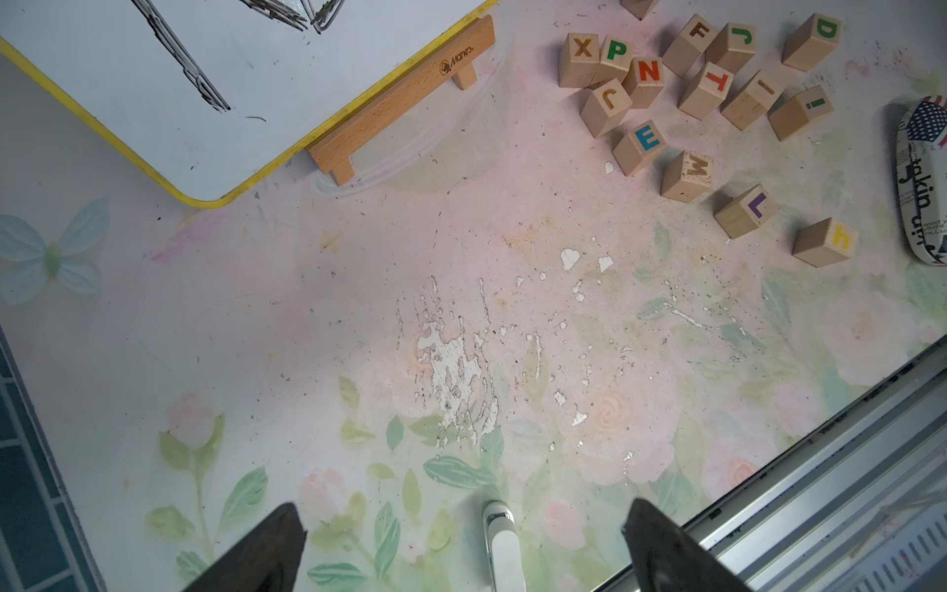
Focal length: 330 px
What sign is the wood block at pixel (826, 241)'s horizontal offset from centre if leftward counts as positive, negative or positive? negative
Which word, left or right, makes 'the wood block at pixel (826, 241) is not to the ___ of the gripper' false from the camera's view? right
